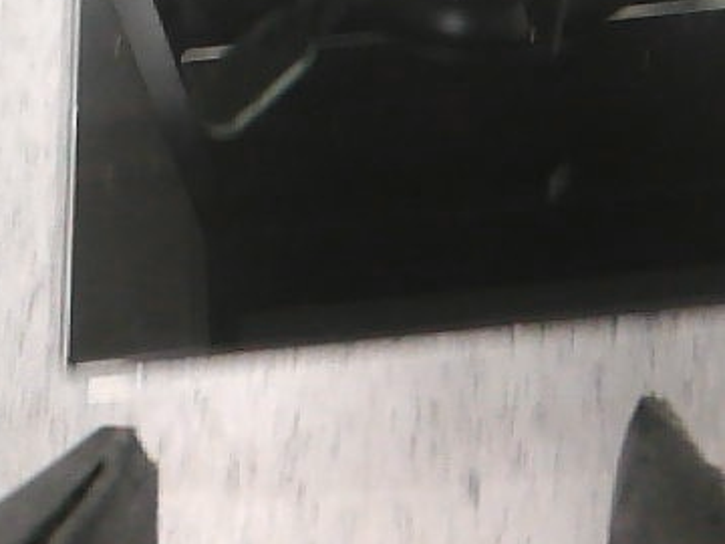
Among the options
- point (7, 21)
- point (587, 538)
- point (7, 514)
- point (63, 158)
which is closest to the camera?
point (7, 514)

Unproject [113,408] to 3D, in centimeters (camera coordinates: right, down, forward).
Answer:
(-6.9, 3.8, 27.9)

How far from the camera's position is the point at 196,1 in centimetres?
33.6

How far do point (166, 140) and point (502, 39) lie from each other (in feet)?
0.371

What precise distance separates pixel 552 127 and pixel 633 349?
0.076 m

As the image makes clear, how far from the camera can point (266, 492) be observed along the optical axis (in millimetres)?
267

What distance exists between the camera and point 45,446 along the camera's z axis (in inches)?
10.85

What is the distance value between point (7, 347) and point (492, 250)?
143mm

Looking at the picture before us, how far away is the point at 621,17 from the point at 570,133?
0.163 feet

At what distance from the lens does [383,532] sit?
10.25 inches

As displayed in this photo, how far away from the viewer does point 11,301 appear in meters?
0.295

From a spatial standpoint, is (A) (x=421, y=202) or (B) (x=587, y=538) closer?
(B) (x=587, y=538)

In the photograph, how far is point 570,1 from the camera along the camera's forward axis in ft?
1.078

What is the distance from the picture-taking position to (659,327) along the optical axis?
0.280m

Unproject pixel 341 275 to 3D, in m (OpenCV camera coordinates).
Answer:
(-0.006, 0.001, 0.290)

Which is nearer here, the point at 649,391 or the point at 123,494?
the point at 123,494

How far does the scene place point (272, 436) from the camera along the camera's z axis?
27.3 cm

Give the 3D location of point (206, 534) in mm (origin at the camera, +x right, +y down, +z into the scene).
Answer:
(-41, 69, 263)

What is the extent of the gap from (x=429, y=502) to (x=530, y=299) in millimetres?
65

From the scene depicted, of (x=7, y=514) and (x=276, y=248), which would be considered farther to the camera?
(x=276, y=248)

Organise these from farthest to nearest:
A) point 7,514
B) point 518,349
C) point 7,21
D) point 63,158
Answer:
point 7,21 > point 63,158 > point 518,349 > point 7,514

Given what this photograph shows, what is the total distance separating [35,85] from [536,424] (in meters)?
0.193

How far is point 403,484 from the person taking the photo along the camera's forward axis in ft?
0.871
